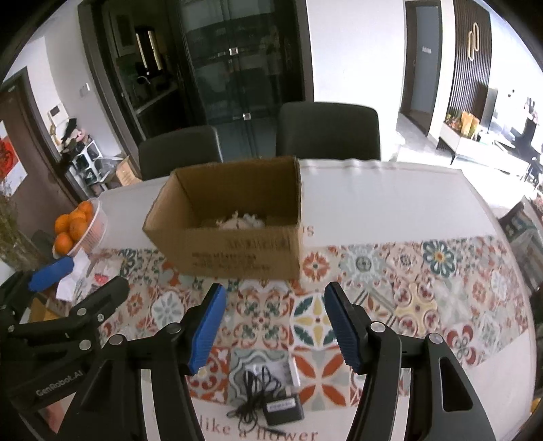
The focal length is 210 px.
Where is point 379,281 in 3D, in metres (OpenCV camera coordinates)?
(0.186, 0.085, 0.332)

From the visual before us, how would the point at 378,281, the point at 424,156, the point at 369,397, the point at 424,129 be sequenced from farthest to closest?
the point at 424,129 > the point at 424,156 > the point at 378,281 > the point at 369,397

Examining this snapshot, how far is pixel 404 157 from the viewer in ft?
5.90

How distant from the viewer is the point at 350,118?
0.62 metres

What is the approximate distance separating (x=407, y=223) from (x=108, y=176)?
2.02 m

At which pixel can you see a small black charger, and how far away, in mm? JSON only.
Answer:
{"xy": [283, 409], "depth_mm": 205}

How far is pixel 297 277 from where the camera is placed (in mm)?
346

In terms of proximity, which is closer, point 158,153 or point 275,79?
point 158,153

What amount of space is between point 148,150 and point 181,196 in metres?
0.46

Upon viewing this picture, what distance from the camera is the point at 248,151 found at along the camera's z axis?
1578mm

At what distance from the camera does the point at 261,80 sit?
1111 mm

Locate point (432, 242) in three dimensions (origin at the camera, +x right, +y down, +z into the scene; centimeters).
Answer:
(34.2, 2.0, 36.0)

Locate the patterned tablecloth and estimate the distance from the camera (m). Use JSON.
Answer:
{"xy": [424, 305], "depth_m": 0.286}

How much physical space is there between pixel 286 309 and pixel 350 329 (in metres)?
0.27

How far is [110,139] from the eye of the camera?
125.8 cm

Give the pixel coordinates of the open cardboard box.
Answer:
(234, 227)

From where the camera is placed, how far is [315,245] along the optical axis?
397 mm

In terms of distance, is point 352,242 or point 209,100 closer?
point 352,242

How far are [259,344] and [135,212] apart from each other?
0.53 m

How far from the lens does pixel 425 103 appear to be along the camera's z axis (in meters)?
2.17
